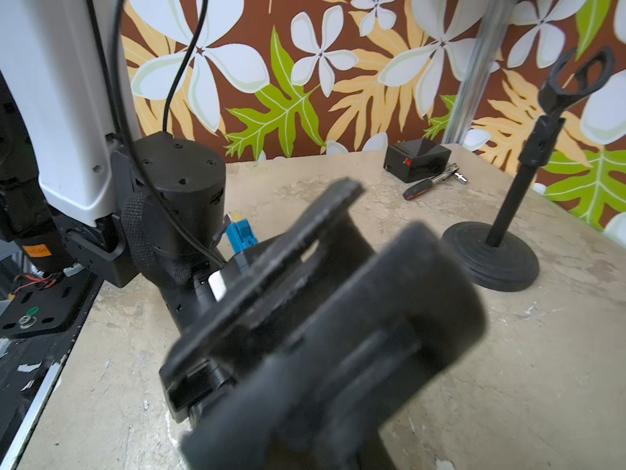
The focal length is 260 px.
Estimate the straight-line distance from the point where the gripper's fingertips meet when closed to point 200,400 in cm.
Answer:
10.1

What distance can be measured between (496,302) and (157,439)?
0.361 metres

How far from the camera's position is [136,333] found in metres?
0.265

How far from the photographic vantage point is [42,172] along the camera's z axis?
0.169 metres

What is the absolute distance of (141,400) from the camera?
0.723 feet

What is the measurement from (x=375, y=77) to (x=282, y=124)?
0.223 meters

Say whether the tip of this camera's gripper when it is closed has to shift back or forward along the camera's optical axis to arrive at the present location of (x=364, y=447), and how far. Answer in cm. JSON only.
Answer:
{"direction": "back", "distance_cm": 3.0}

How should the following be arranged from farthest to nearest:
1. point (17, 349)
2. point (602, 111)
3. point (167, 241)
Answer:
point (602, 111) > point (17, 349) > point (167, 241)

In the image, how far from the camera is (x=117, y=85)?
142 mm

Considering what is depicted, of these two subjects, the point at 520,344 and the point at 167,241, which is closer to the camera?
the point at 167,241

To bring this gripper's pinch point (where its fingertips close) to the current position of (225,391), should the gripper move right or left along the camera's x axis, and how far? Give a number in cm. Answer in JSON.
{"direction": "left", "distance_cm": 4.7}

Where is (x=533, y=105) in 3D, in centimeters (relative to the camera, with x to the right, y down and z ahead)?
(42.8, -23.4, 53.7)

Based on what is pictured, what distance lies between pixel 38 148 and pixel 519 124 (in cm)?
74.2

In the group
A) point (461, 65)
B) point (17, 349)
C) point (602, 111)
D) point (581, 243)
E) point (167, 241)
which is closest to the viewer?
point (167, 241)

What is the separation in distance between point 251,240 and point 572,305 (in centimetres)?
38.5

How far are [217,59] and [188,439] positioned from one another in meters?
0.577

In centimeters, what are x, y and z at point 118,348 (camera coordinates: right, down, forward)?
(-19.6, 10.6, 25.3)

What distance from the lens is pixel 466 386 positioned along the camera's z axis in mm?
244

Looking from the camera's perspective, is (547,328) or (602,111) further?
(602,111)

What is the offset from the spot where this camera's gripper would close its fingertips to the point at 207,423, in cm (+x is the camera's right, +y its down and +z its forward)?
(-1.9, -1.1, -3.7)

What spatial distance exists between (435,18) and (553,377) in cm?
60.8

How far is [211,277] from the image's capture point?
0.132 metres

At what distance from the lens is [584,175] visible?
473 millimetres

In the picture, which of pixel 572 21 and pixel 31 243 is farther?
pixel 572 21

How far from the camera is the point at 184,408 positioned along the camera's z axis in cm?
15.7

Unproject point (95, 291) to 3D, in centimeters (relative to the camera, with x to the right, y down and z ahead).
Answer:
(-26.0, 6.3, 29.9)

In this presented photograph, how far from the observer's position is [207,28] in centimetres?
45.8
